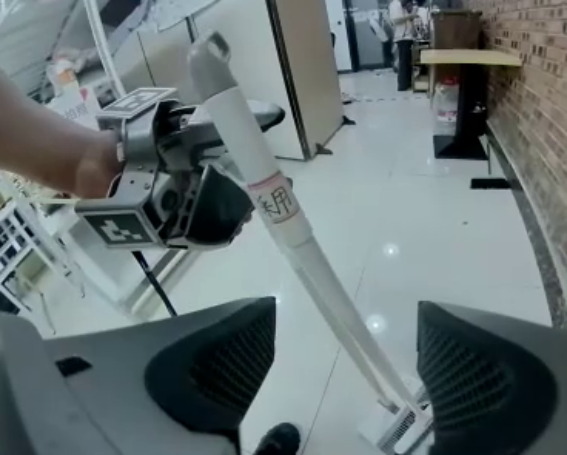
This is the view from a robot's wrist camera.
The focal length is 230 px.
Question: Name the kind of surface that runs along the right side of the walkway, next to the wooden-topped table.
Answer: A brick wall

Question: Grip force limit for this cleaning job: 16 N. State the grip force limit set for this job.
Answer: The grip force limit is 16 N.

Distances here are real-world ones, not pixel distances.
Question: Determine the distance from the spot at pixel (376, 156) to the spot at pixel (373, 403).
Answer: roughly 5.0 feet

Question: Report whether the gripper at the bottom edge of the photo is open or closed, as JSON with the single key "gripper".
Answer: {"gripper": "open"}

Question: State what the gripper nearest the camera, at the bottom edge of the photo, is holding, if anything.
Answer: The gripper at the bottom edge isn't clearly holding anything.

